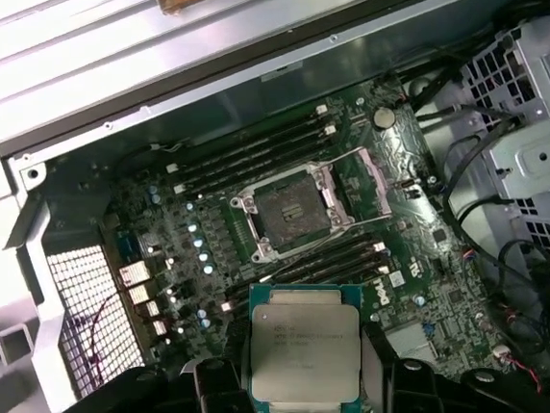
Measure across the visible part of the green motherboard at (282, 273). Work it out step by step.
True size ≈ 28.2 cm
Endpoints: (152, 316), (442, 221)
Size in pixels = √((442 − 152)² + (316 − 221)²) = 305 px
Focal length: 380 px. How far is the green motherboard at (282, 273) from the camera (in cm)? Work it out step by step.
Distance from the camera = focal length × true size / size in pixels = 380 × 28.2 / 305 = 35.1 cm
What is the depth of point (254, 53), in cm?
21.4
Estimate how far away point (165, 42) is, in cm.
39.1
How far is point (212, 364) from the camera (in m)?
0.108
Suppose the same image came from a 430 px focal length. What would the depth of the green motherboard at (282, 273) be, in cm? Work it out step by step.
Distance from the camera = focal length × true size / size in pixels = 430 × 28.2 / 305 = 39.8 cm
